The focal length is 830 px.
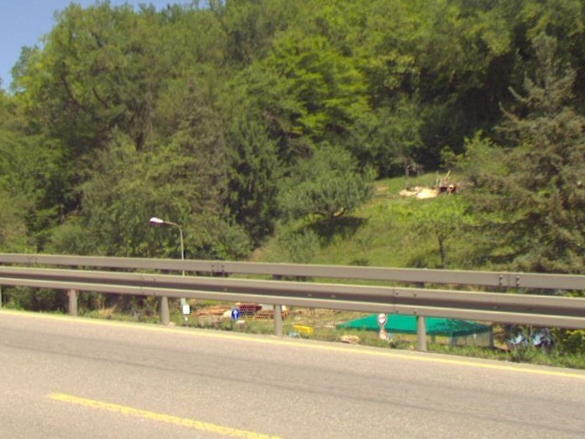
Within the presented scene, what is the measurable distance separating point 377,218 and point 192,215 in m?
14.2

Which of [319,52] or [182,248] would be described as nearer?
[182,248]

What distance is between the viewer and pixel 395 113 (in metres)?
77.9

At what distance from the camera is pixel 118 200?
61.1 m

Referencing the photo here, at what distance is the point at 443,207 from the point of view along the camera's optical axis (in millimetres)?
61546

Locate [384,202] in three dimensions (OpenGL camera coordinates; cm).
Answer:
(694, 130, -6727)

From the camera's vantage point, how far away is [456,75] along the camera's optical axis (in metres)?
72.4

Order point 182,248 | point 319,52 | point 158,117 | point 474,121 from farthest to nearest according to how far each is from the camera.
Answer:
point 319,52 > point 474,121 > point 158,117 > point 182,248

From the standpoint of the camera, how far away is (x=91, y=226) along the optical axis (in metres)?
58.8

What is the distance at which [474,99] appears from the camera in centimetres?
7299

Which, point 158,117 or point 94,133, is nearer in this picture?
point 158,117

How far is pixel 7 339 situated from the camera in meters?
10.2

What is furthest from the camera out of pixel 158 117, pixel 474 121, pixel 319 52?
pixel 319 52

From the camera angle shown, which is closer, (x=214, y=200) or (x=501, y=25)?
(x=214, y=200)

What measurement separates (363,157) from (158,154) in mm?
19303

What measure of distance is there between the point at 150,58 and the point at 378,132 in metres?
20.4

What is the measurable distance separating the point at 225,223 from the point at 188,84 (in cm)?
1074

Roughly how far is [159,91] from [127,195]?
12126mm

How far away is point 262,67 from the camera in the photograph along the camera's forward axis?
72.4m

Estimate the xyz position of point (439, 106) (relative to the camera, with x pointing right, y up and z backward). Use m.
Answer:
(11.78, 9.08, -71.33)

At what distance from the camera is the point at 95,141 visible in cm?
7757

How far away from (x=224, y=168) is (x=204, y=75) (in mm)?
9088

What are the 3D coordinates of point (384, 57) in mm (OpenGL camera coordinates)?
(7937, 14062, -76341)
